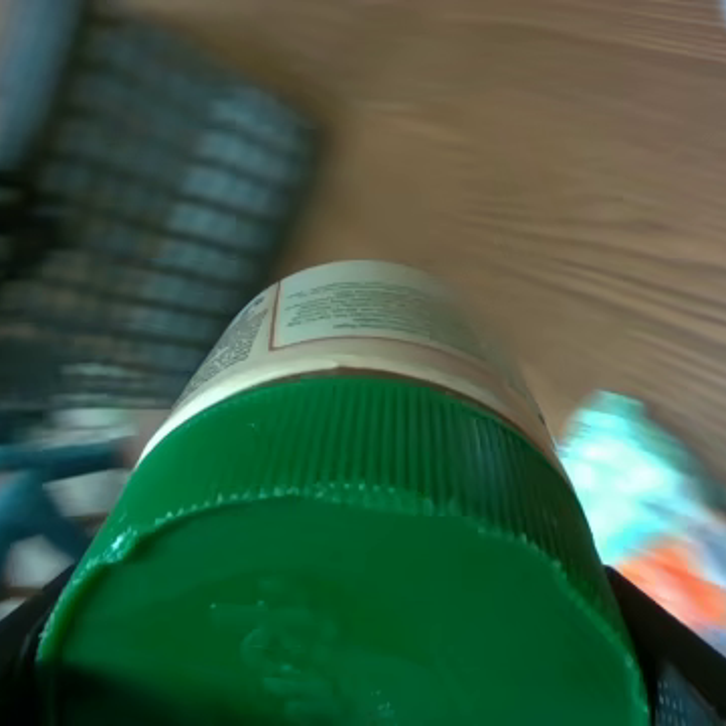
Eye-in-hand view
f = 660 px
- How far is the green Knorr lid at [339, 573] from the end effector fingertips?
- 37 mm
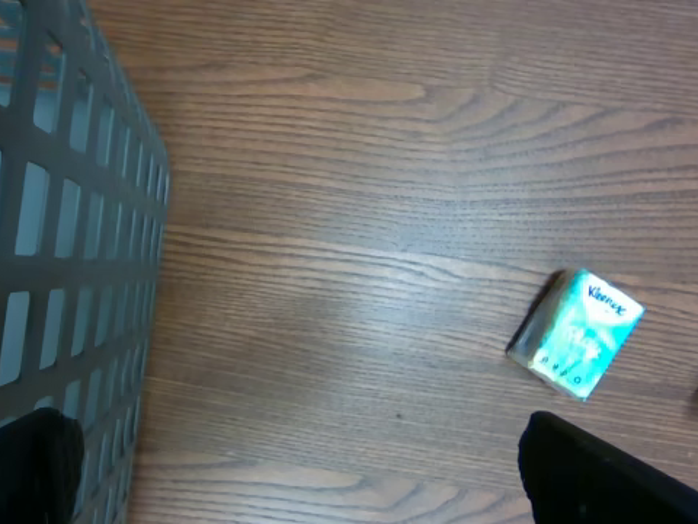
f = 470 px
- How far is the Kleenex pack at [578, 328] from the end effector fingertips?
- 280 mm
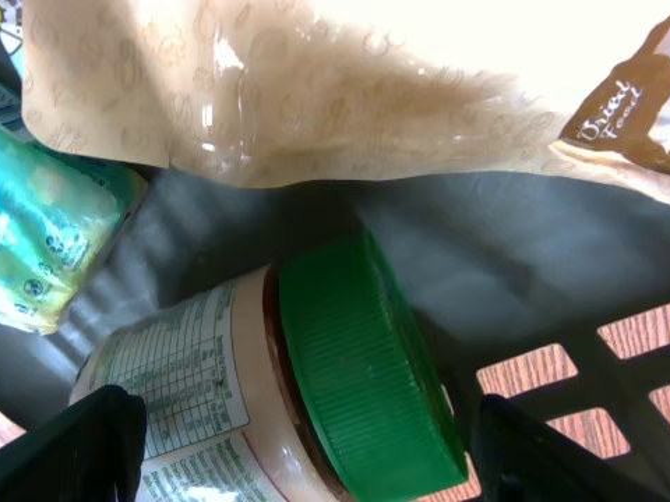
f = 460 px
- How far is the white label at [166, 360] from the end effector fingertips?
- 32 mm
